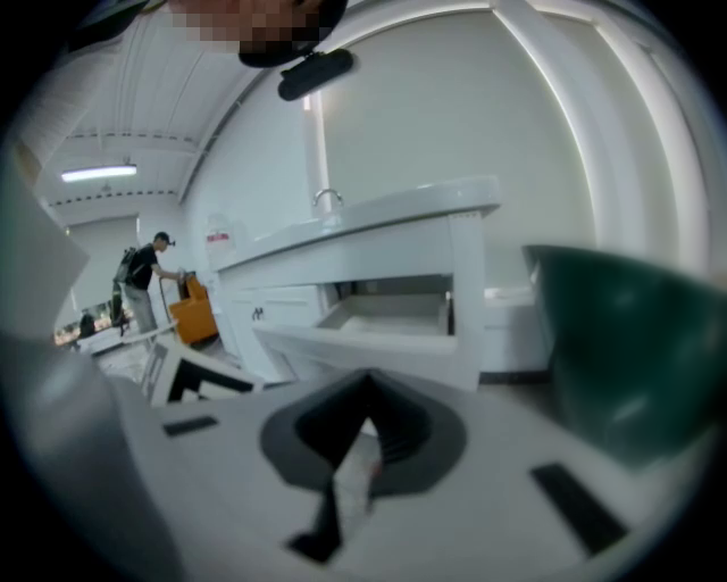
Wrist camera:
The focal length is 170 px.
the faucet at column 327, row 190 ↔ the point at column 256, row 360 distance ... 33.0 in.
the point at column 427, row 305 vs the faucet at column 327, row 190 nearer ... The point at column 427, row 305.
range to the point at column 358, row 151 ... 34.7 in.
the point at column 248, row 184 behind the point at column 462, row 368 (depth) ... 35.7 in.
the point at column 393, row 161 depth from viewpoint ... 32.1 in.
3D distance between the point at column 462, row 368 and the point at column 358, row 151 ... 46.0 in.
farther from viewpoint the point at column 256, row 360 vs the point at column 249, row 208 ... The point at column 249, row 208.
